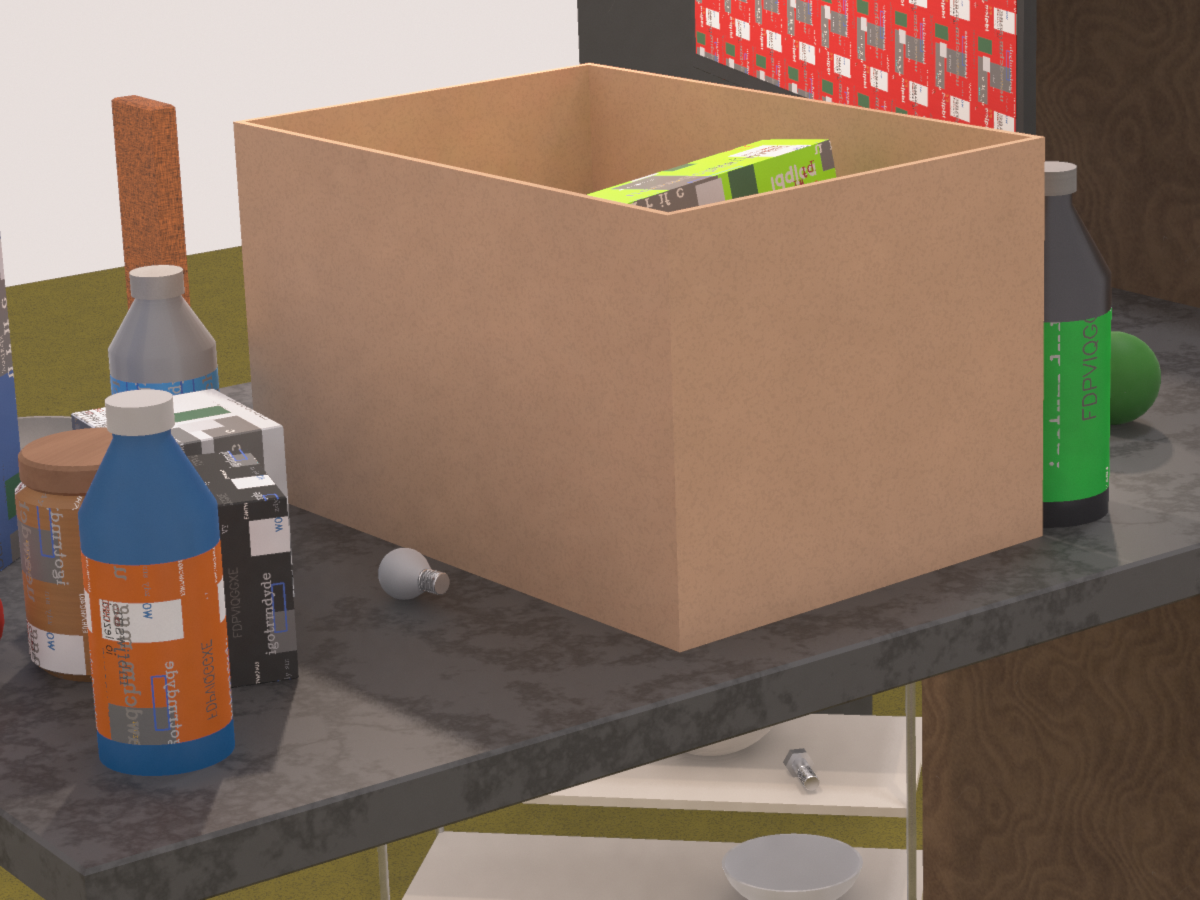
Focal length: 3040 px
Question: Length of the straight line joining the bulb located at 410,575 and the bottle located at 154,599?
Answer: About 0.25 m

Question: Length of the straight line joining the spot at 1030,181 and the spot at 379,354?
Answer: About 0.36 m

Question: Length of the straight line joining the spot at 157,773 and the spot at 1074,503?
Answer: About 0.56 m

Question: Length of the straight line joining the spot at 1022,346 and the spot at 735,462?
Answer: About 0.21 m

Question: Quick one: the spot at 1022,346 or the bottle located at 154,599, which is farther out from the camera?
Answer: The spot at 1022,346

